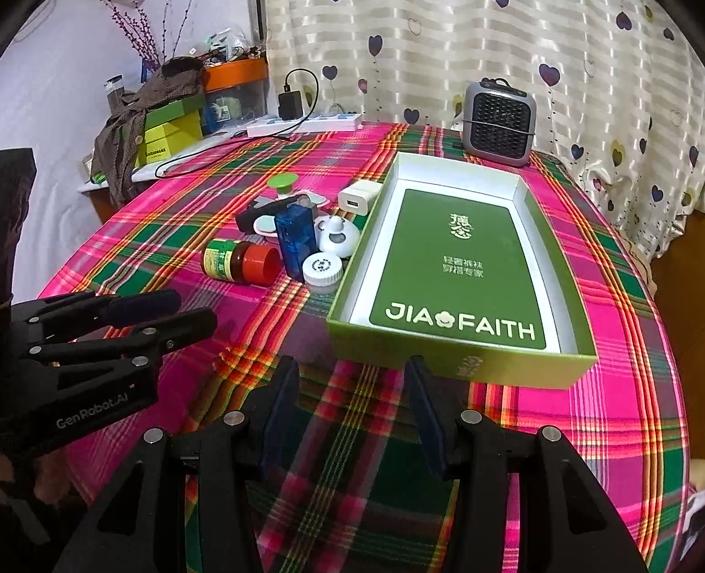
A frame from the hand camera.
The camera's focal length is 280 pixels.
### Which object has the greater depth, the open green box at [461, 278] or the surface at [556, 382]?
the open green box at [461, 278]

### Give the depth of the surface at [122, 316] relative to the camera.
around 12.9 cm

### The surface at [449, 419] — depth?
around 7.6 cm

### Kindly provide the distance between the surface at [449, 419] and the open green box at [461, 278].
around 13.6 cm

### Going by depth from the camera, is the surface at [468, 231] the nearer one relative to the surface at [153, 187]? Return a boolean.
true

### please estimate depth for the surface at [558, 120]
around 49.8 cm

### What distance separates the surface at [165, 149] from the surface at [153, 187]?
around 24.5 cm

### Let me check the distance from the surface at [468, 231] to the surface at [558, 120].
around 64.8 cm

